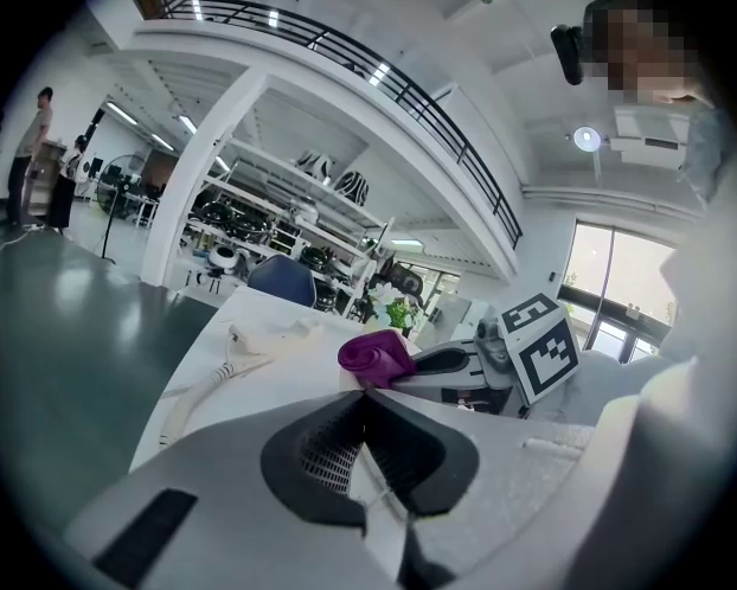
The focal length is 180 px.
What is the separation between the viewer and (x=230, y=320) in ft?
0.948

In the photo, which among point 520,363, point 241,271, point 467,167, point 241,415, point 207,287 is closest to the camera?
point 520,363

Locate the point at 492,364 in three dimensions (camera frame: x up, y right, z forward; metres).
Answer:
(-0.066, 0.119, 0.146)

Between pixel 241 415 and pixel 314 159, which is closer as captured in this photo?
pixel 241 415

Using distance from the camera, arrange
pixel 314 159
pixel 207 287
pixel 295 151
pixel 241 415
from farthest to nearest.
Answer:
pixel 295 151, pixel 207 287, pixel 314 159, pixel 241 415

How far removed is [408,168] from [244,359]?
239.9cm

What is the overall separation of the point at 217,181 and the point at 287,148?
2.433 m

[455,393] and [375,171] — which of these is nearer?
[455,393]

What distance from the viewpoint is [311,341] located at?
34.9 cm

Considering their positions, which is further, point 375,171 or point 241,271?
point 375,171

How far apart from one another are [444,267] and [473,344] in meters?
4.907

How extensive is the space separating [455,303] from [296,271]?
3.735m

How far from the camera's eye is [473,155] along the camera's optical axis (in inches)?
90.17

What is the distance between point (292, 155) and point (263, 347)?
4.303m

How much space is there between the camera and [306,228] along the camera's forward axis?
5.411 feet

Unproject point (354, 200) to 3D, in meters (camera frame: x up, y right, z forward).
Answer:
(1.035, -0.145, 1.828)

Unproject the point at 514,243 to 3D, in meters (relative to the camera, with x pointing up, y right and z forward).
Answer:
(1.159, 3.246, 3.278)

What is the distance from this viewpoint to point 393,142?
5.260 ft

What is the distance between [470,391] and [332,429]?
138mm

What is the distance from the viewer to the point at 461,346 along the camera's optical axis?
20.7 centimetres

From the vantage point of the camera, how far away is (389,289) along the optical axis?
542 mm

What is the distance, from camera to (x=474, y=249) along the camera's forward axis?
136.29 inches

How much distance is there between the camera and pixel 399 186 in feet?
8.965
